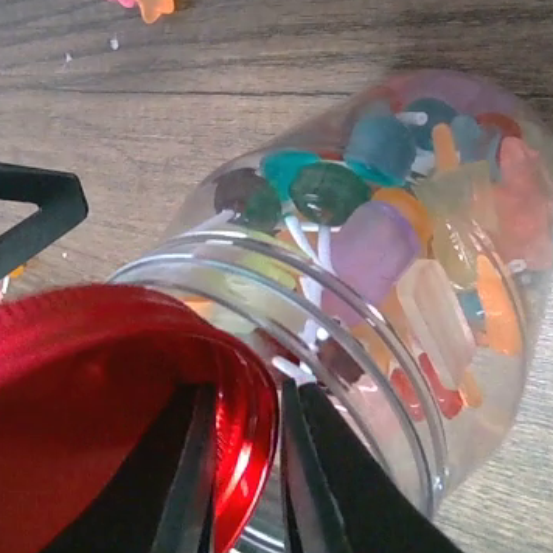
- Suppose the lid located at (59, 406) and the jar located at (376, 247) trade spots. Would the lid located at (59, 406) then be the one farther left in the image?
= no
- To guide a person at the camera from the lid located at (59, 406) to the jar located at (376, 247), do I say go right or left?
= right
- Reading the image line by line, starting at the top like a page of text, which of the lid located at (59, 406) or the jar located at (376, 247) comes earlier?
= the jar
